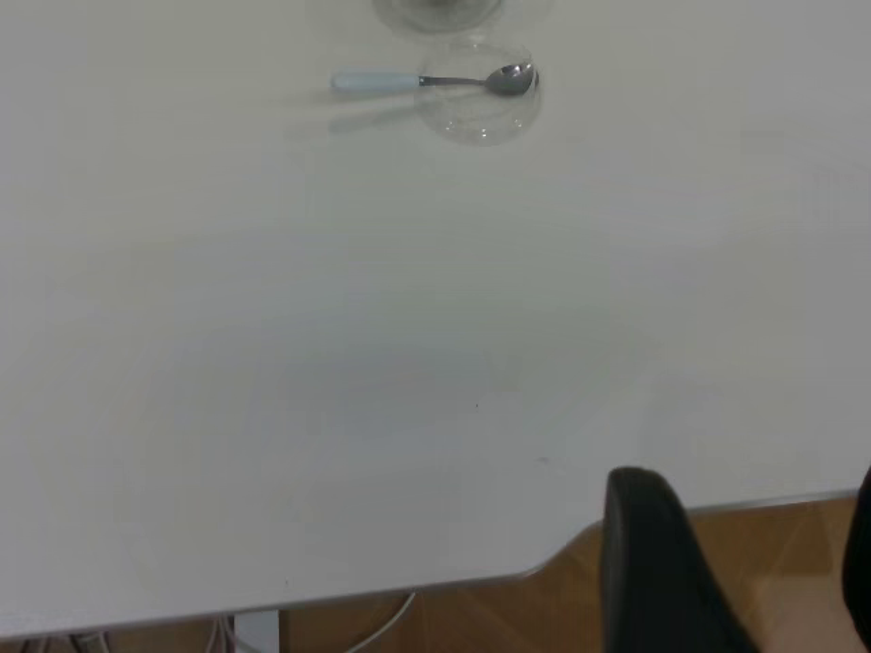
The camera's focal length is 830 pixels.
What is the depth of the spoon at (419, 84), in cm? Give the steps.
Real span ≈ 14.0 cm
Edges: (334, 89), (534, 78)
Span in pixels = √((534 - 334)² + (89 - 78)²) = 200 px
Distance from the camera = focal length · real span / span in pixels = 830 · 14.0 / 200 = 58.1 cm
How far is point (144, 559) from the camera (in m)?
0.45
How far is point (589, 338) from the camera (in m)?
0.51
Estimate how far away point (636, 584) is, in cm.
9.2
